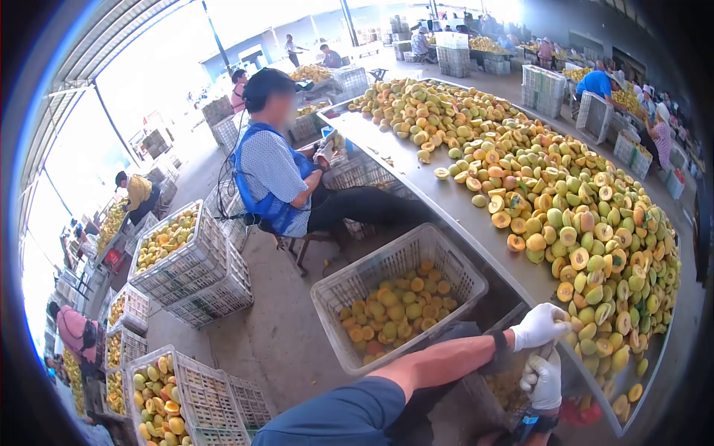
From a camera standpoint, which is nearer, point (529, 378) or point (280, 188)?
point (529, 378)

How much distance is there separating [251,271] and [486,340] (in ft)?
3.986

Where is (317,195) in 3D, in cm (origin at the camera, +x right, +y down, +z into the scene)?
(-19.4, -14.5, 93.4)

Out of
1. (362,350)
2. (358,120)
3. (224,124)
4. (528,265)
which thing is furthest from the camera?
(224,124)

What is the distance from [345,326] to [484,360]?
0.634 meters

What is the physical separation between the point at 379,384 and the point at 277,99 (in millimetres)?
941

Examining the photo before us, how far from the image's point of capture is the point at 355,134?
1.087 meters

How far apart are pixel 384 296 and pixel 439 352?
519 mm

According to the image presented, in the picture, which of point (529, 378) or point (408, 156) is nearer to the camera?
point (529, 378)

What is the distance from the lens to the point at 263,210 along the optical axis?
34.56 inches

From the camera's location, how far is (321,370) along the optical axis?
81.2 cm

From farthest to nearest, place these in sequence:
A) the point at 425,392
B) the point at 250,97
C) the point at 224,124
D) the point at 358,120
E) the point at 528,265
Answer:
the point at 224,124 → the point at 358,120 → the point at 250,97 → the point at 528,265 → the point at 425,392

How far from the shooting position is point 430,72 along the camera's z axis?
8.536ft

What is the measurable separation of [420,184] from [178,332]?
5.074 feet

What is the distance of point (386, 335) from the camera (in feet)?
2.646

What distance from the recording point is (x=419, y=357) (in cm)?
33.0

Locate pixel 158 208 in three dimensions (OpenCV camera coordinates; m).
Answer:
(-2.276, -0.243, 1.735)

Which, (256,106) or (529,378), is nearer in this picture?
(529,378)

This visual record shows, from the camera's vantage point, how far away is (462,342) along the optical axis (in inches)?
13.40

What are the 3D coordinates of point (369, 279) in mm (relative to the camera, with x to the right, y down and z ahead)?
(20, 196, 904)

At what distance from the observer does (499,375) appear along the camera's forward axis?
1.867 ft

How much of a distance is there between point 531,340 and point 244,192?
968 mm

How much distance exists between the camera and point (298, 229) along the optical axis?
0.927m
